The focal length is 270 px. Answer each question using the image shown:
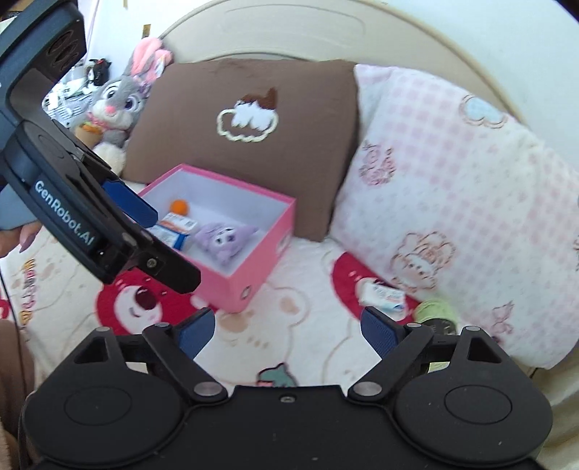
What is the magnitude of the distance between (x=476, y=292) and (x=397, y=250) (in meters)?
0.174

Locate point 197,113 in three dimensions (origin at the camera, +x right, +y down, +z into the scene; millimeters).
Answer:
(-208, -318, 544)

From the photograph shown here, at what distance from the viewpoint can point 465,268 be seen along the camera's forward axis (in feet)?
1.313

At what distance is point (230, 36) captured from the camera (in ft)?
1.712

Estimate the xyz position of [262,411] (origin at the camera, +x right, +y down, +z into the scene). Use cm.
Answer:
(-0.5, 3.5, 5.1)

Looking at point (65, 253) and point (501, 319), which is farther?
point (65, 253)

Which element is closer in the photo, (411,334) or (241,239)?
(411,334)

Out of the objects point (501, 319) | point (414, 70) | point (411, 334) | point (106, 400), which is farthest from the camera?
point (501, 319)

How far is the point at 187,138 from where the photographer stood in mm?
561

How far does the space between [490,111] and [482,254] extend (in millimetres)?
238

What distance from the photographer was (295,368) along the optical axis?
0.375 metres

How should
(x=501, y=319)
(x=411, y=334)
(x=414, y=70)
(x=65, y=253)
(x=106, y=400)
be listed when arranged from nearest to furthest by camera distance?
(x=106, y=400)
(x=411, y=334)
(x=414, y=70)
(x=501, y=319)
(x=65, y=253)

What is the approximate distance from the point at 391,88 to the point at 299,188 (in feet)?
0.828

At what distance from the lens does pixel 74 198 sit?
0.072 metres

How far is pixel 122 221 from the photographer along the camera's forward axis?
0.308 ft

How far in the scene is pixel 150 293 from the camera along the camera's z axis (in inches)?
17.24

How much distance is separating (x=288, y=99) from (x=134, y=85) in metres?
0.555

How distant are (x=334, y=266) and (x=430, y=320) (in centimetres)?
21.5

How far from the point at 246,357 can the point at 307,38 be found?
626 mm

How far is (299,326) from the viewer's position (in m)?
0.427

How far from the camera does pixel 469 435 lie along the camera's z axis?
0.116 ft

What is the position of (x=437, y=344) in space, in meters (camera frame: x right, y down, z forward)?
(0.053, 0.033, 0.079)
